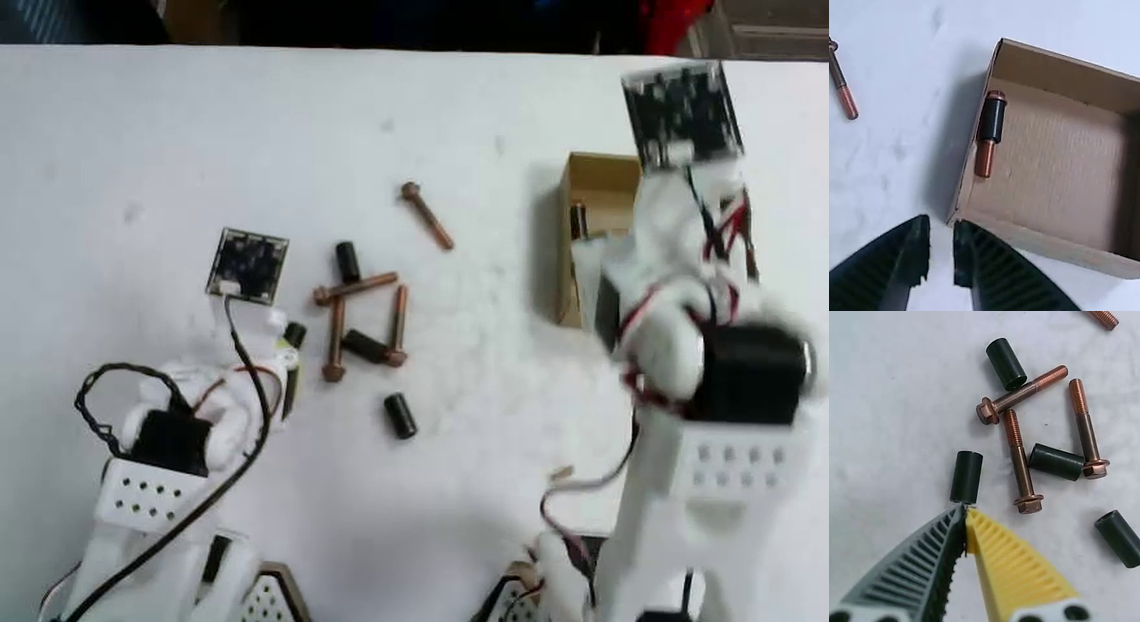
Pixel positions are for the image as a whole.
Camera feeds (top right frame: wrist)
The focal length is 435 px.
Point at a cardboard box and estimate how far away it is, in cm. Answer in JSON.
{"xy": [1056, 240], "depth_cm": 29.4}
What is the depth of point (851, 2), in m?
0.389
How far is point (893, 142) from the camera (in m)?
0.352
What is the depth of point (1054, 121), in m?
0.375
